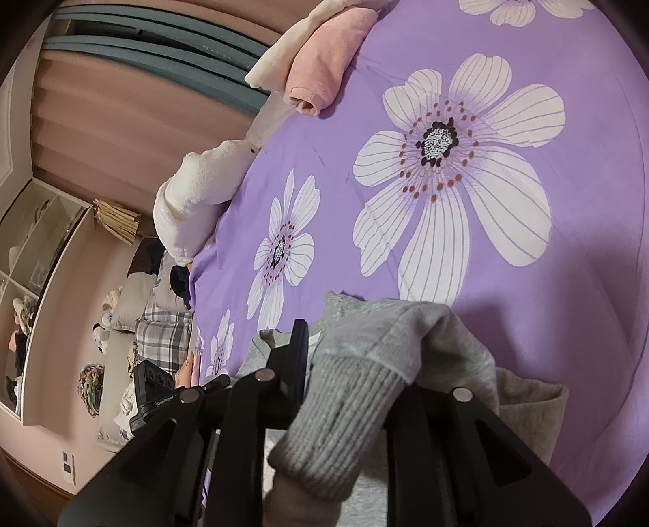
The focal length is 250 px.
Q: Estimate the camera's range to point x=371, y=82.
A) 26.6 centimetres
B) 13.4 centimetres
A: A) 26.6 centimetres
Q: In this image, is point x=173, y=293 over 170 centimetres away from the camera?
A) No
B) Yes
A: A) No
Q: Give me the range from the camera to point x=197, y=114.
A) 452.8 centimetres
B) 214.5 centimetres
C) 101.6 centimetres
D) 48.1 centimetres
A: C) 101.6 centimetres
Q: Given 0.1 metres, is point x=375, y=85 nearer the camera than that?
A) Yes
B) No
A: B) No
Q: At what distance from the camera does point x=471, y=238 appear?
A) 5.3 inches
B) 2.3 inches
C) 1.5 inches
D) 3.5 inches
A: A) 5.3 inches
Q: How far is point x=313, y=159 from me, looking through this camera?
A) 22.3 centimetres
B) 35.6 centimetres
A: B) 35.6 centimetres
